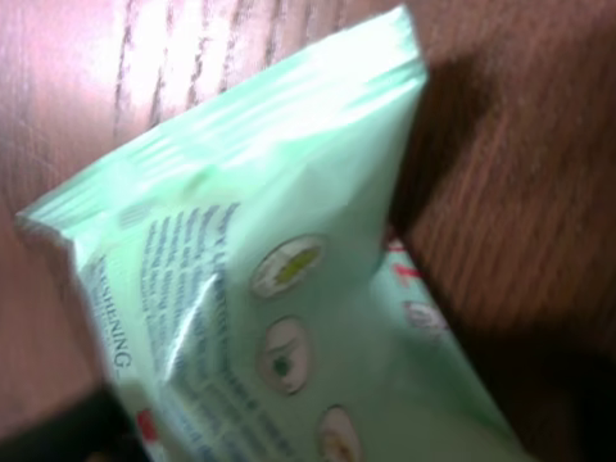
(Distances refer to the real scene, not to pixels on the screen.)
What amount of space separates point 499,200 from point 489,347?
0.118 ft

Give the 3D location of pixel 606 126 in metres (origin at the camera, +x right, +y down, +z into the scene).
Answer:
(0.056, -0.020, 0.073)

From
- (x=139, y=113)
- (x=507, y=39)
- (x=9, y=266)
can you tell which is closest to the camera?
(x=507, y=39)

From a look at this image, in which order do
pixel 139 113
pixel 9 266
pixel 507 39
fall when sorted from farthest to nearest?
pixel 9 266 > pixel 139 113 > pixel 507 39

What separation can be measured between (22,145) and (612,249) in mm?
133

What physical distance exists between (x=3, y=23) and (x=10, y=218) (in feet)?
0.148

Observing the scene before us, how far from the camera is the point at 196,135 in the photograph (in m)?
0.089

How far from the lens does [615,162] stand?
74 millimetres

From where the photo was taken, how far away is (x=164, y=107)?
0.091 metres

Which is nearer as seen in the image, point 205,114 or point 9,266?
point 205,114

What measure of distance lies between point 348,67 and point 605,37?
0.046 meters

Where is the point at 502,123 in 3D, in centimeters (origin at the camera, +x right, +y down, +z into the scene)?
(3.8, -2.1, 7.7)

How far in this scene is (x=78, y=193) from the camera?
0.103 m

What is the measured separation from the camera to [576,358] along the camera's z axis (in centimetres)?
9.0

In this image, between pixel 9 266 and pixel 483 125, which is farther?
pixel 9 266

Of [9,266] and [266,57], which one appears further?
[9,266]

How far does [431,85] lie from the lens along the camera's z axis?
78 mm

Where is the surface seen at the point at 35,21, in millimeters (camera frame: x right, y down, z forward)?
(-56, -43, 91)

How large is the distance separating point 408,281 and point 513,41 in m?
0.051

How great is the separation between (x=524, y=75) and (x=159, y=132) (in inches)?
2.93

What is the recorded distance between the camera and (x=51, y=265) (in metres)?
0.113

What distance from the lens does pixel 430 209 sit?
3.38 inches

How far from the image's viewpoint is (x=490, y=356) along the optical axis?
0.311 ft
